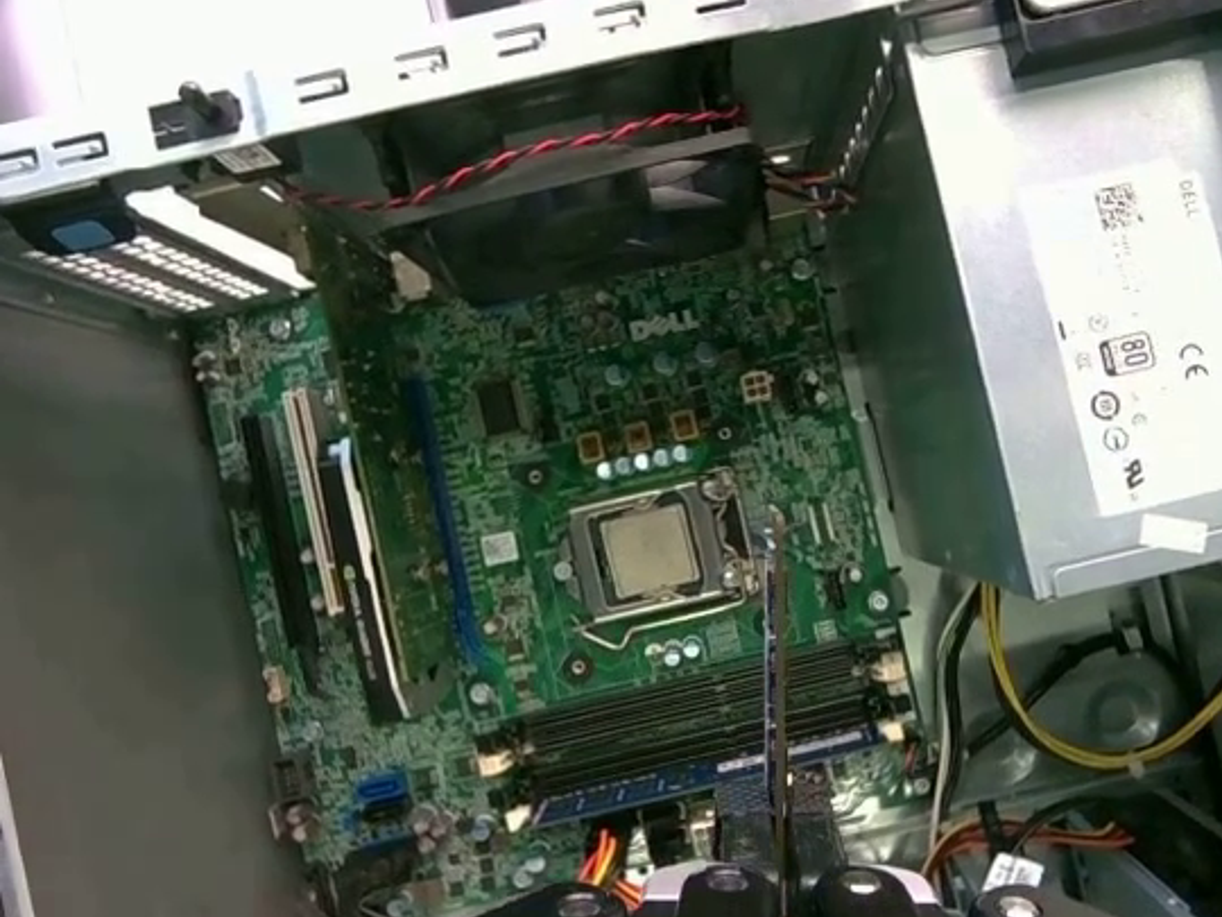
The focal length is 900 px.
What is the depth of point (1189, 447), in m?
0.207
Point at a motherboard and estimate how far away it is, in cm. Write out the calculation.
Position in the image: (514, 515)
Edge pixels: (251, 598), (869, 493)
Apparent span = √((869 − 251)² + (598 − 493)²) = 627 px
Actual span ≈ 24.2 cm
Depth = focal length × actual span / apparent span = 900 × 24.2 / 627 = 34.7 cm
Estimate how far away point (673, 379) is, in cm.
34.9
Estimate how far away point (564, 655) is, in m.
0.344
